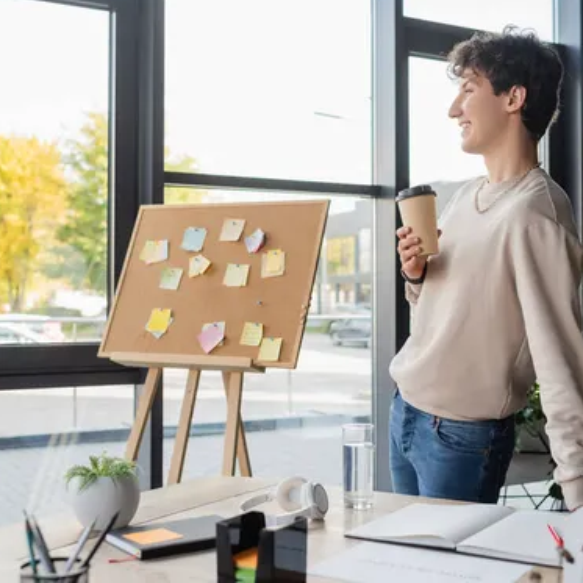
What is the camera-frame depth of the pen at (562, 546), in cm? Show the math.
Edge pixels: (549, 524), (570, 563)
Real size parallel to the image plane ~ 5.0 cm
Size in the image = sqrt((570 - 549)**2 + (563 - 524)**2) = 44 px
Focal length ~ 910 px
Distance from the camera = focal length * real size / size in the image = 910 * 5.0 / 44 = 103.4 cm
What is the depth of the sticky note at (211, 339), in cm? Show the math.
Edge pixels: (208, 322), (208, 354)
Real size parallel to the image plane ~ 8.7 cm
Size in the image = 354 - 322 = 32 px
Distance from the camera = focal length * real size / size in the image = 910 * 8.7 / 32 = 247.4 cm
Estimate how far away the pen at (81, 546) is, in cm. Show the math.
Edge pixels: (92, 522), (65, 573)
Real size parallel to the image plane ~ 5.9 cm
Size in the image = sqrt((92 - 65)**2 + (573 - 522)**2) = 58 px
Distance from the camera = focal length * real size / size in the image = 910 * 5.9 / 58 = 92.6 cm
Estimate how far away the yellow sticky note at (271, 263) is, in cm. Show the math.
Edge pixels: (272, 249), (272, 277)
Real size parallel to the image plane ~ 7.8 cm
Size in the image = 277 - 249 = 28 px
Distance from the camera = focal length * real size / size in the image = 910 * 7.8 / 28 = 253.5 cm
